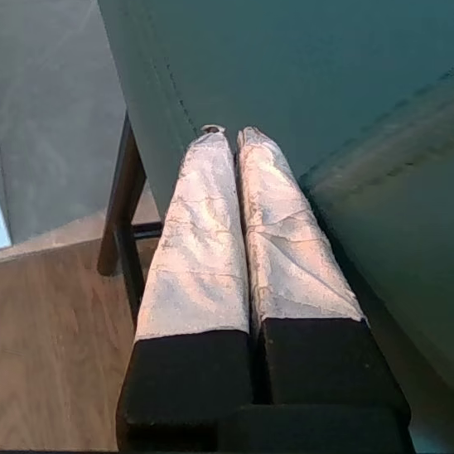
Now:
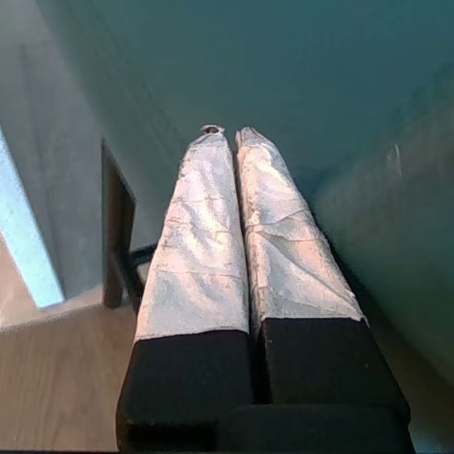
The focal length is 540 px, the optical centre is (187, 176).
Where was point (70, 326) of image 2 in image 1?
[14, 268]
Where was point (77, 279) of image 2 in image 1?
[25, 226]
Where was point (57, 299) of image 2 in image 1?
[4, 244]
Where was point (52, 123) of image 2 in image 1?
[9, 80]
